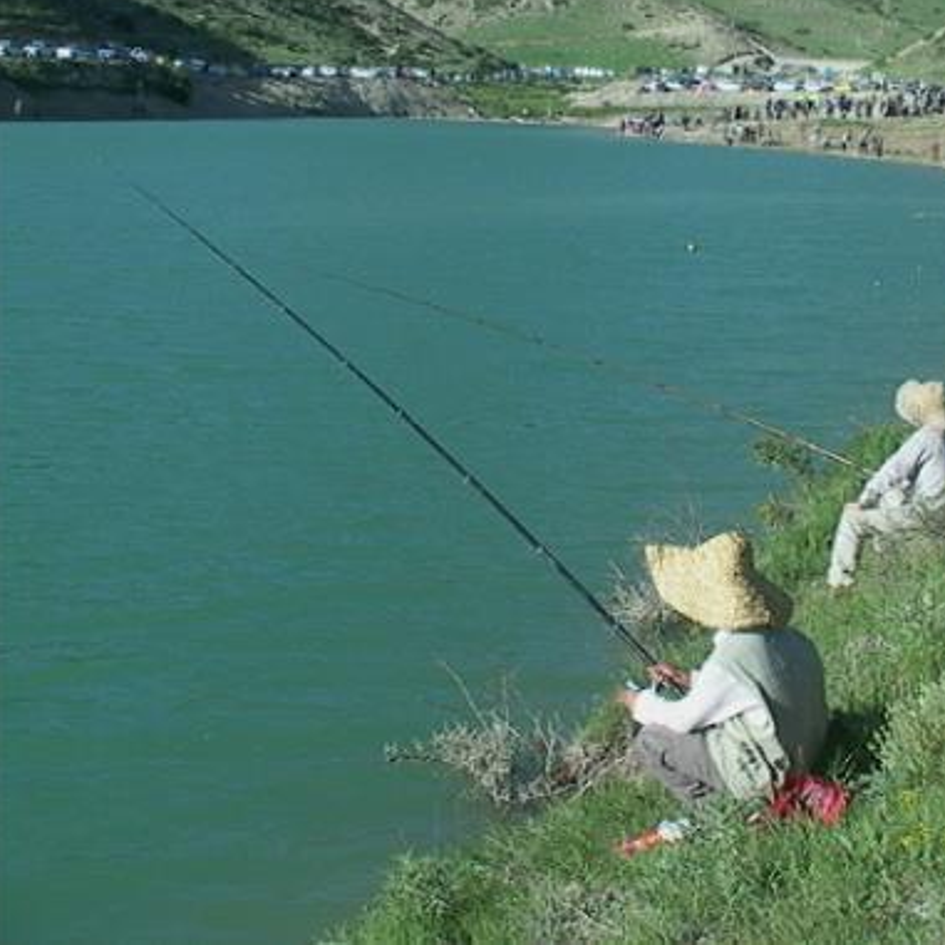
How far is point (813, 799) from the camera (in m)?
6.08
